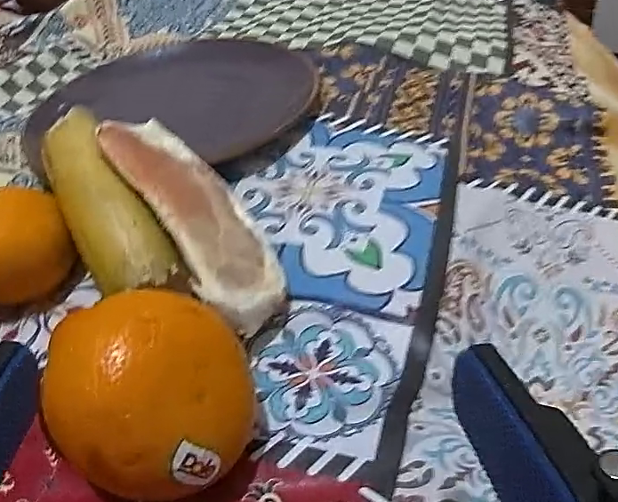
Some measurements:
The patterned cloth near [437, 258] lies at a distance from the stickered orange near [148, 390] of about 14 cm.
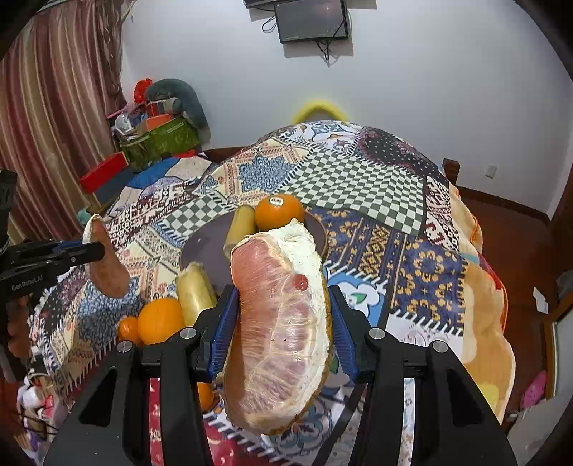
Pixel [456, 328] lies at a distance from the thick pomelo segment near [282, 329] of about 21 cm.
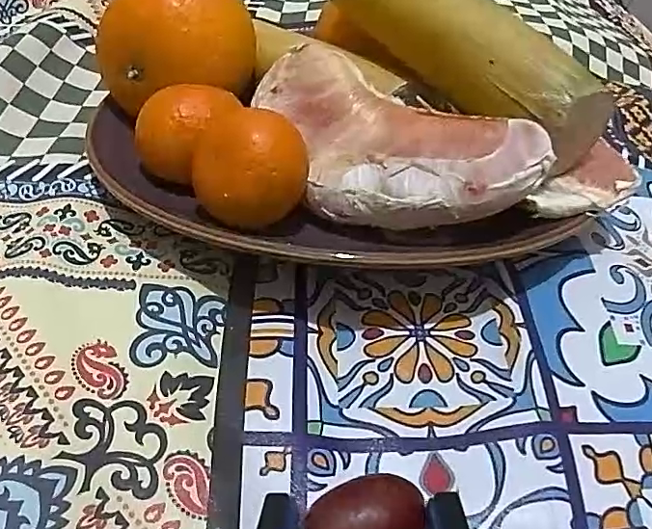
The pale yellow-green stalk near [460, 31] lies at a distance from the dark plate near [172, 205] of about 10 cm.
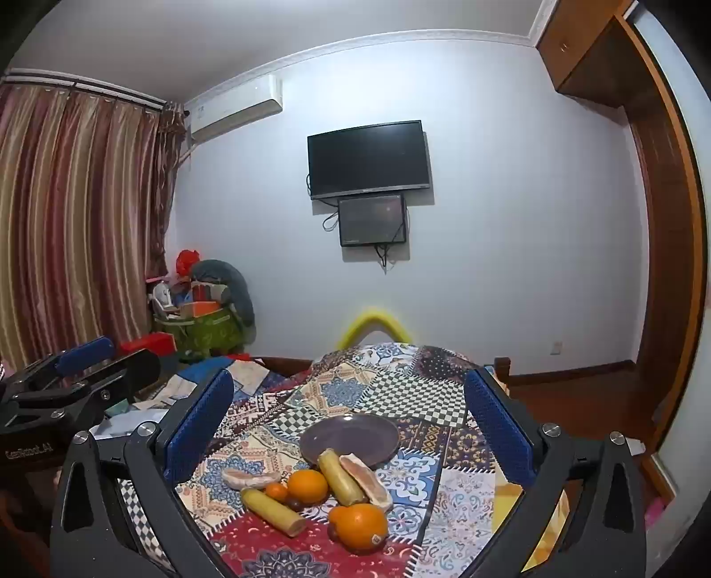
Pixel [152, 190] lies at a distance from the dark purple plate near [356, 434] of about 228 cm.
